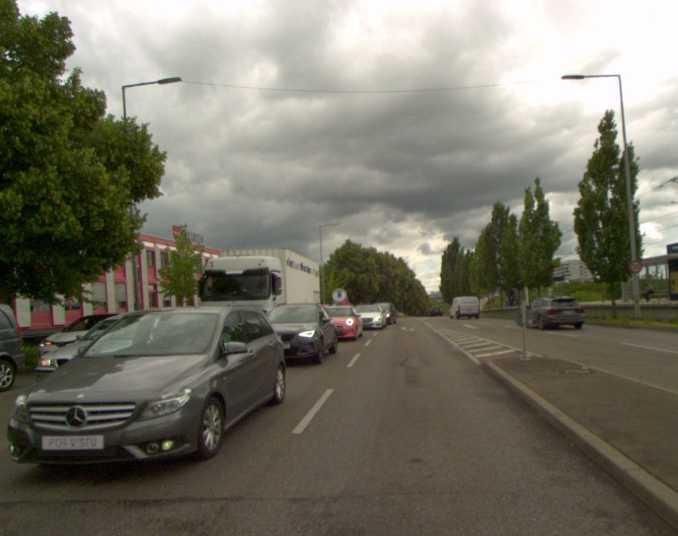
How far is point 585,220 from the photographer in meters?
25.3

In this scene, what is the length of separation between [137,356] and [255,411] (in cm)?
166

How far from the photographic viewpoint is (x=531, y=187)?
3712cm

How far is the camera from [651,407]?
635 centimetres

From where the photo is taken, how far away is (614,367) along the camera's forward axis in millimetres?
10783

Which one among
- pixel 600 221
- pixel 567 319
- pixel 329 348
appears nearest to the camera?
pixel 329 348

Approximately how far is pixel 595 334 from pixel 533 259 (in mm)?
17624

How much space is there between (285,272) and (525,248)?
2193cm

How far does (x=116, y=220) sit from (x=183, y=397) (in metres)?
13.3

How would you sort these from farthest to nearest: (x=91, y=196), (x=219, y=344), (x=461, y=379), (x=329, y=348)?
(x=91, y=196)
(x=329, y=348)
(x=461, y=379)
(x=219, y=344)

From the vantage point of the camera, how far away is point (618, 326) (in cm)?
2128

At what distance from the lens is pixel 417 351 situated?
15890 millimetres

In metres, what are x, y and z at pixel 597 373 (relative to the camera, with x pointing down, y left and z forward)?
(2.14, -5.27, 10.04)

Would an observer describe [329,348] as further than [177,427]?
Yes

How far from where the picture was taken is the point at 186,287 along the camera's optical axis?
29878 millimetres

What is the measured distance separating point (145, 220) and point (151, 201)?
2277mm

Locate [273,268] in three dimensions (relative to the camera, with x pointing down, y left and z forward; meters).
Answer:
(0.04, 2.16, 18.90)

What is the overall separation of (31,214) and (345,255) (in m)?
62.1

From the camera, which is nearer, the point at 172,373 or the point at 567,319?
the point at 172,373

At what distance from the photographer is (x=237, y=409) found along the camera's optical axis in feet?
20.8

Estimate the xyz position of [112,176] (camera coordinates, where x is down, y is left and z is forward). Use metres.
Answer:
(-2.91, 7.20, 18.47)

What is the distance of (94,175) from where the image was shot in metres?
15.9
